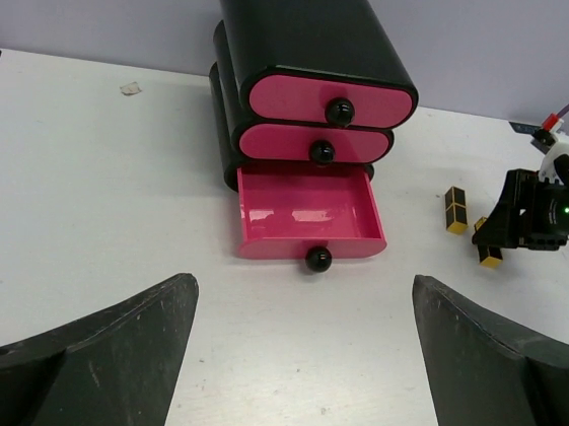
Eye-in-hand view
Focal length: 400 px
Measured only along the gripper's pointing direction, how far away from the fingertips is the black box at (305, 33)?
33.2cm
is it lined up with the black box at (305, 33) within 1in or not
No
